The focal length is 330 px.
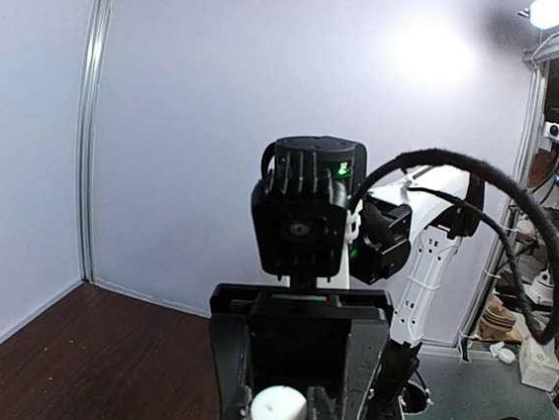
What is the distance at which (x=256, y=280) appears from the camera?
75.0cm

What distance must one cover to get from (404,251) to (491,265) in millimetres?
541

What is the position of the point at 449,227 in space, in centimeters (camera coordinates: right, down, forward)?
(24.9, 2.3, 44.5)

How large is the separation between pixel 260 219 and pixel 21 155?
68.5 cm

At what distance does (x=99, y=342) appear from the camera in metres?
0.567

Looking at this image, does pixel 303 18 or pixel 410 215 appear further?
pixel 303 18

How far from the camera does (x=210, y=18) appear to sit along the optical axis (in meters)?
0.646

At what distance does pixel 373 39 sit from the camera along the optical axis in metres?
0.608

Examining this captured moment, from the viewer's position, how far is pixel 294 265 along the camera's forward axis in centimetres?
14.1

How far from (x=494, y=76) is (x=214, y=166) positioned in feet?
2.127

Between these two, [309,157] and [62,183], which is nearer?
[309,157]

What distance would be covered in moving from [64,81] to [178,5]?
12.44 inches

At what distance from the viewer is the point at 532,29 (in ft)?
1.749

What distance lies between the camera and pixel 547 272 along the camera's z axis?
1.001 meters

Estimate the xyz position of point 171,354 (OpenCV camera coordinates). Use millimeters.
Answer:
(-213, 281, 589)

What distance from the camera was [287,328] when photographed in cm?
16.1

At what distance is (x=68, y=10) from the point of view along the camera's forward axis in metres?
0.567

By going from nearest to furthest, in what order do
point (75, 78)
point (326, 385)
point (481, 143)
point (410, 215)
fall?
1. point (326, 385)
2. point (410, 215)
3. point (481, 143)
4. point (75, 78)

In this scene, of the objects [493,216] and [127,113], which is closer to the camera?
[493,216]

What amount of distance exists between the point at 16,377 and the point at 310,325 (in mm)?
590

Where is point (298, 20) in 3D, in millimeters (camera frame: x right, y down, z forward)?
(40, -397, 623)

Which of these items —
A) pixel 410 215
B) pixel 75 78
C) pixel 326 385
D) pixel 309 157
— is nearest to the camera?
pixel 309 157

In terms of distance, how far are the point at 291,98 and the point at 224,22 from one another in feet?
0.760
